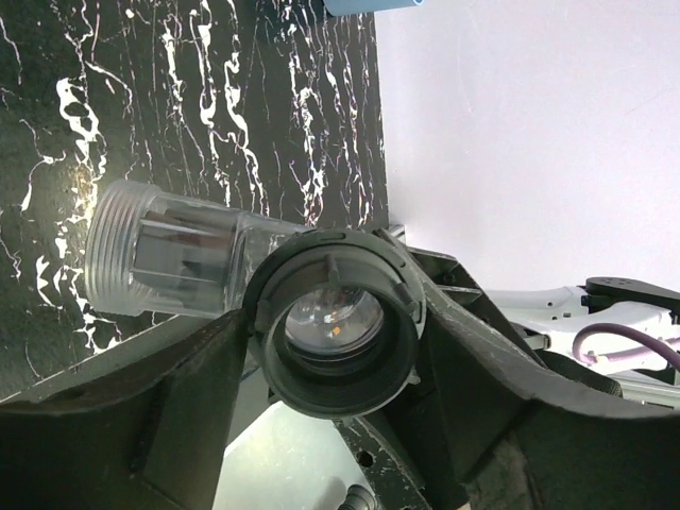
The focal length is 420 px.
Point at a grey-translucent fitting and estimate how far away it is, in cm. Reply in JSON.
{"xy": [159, 260], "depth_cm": 16.8}
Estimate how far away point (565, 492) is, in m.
0.06
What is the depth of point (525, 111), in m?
0.71
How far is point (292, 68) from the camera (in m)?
0.52
